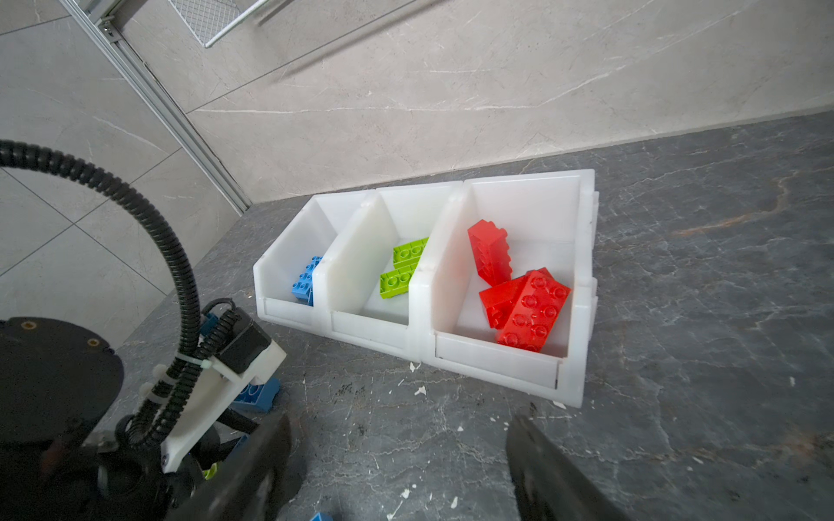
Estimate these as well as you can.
1. In this image, should the gripper shift left or right to widen the gap between itself and the blue brick at <253, 400>?
right
2. Which direction, right or left, would a robot push the green brick at <406, 254> to get it to the blue brick at <253, 400>?
left
3. Picture-wise, is the blue brick at <253, 400> up or down from the green brick at <406, 254>?
down
